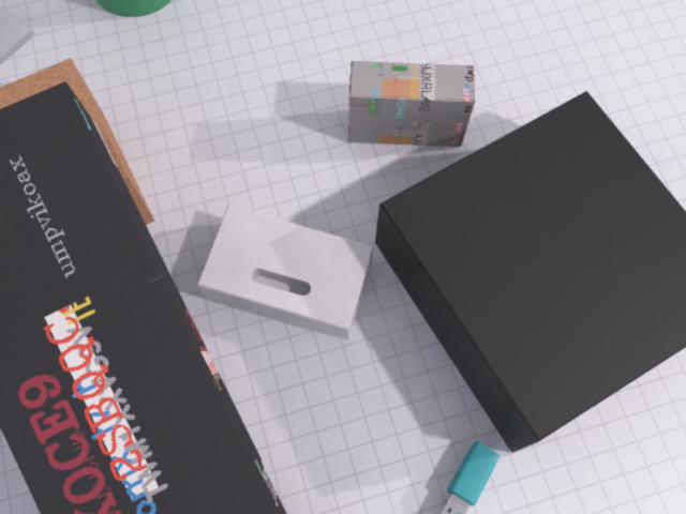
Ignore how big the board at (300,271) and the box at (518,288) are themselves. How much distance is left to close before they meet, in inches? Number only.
0.2
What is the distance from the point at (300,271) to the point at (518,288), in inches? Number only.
3.5
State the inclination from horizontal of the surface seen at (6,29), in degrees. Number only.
0
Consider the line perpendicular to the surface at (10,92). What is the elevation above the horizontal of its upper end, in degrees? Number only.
90
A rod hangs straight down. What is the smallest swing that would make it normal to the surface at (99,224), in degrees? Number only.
14
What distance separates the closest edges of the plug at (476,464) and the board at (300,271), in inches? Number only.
2.6
